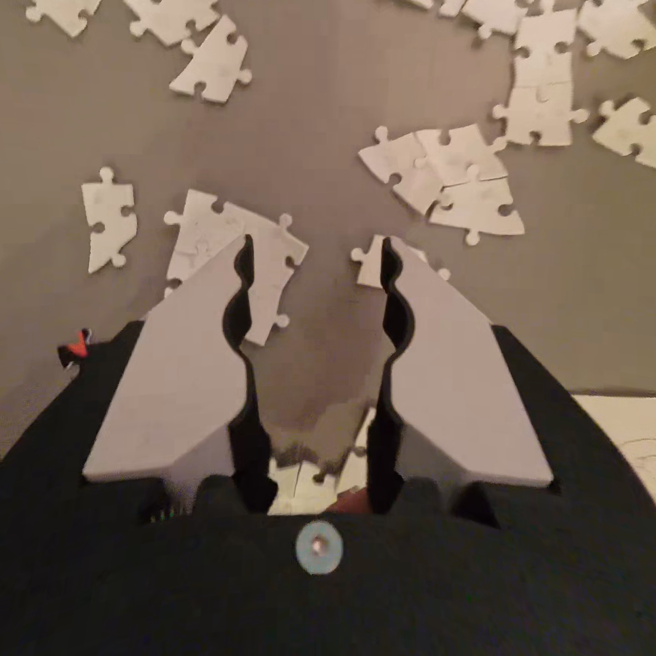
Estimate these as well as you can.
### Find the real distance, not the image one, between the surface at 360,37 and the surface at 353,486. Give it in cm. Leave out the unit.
20.3

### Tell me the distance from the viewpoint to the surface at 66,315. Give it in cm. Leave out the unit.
17.9

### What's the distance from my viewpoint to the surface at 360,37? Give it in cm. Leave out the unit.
16.1

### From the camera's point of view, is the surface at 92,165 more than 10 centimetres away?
Yes

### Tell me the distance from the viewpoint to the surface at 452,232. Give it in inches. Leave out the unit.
6.8

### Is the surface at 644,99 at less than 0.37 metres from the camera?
Yes

